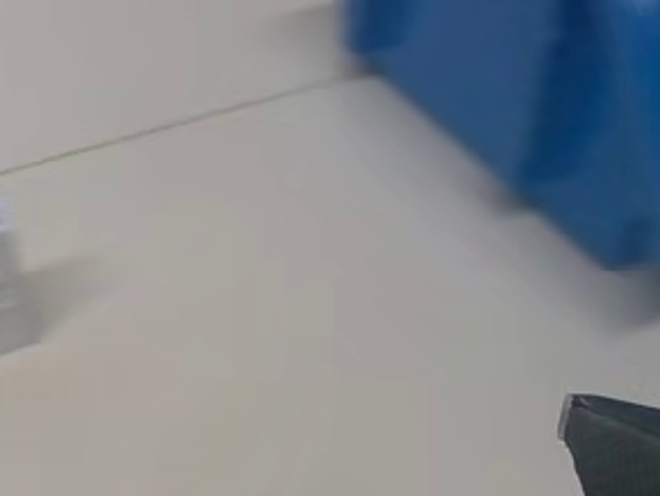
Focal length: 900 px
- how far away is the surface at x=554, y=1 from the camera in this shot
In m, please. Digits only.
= 0.236
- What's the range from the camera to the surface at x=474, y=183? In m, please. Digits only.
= 0.282
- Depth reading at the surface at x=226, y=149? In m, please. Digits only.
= 0.290
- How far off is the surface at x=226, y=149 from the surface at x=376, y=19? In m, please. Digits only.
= 0.072
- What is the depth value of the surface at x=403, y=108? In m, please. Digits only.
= 0.317
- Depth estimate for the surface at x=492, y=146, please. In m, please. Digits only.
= 0.276
